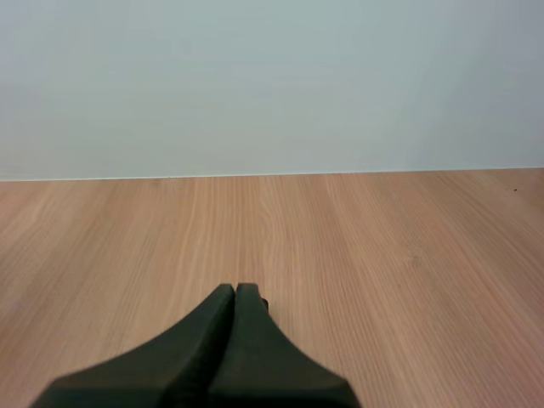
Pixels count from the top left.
### Estimate the camera's range to the spot at (134, 174).
A) 25.1 centimeters
B) 42.4 centimeters
C) 121.4 centimeters
D) 71.8 centimeters
B

### I'd like the distance from the camera to the spot at (390, 75).
A) 88.4 centimeters
B) 57.0 centimeters
C) 36.8 centimeters
D) 23.8 centimeters
C

### depth from camera for the spot at (131, 163)
A) 62.4 centimeters
B) 41.4 centimeters
B

### Could you estimate how far the spot at (436, 289) is from the camera?
A) 8.2 centimeters
B) 15.2 centimeters
C) 4.4 centimeters
D) 28.2 centimeters
D

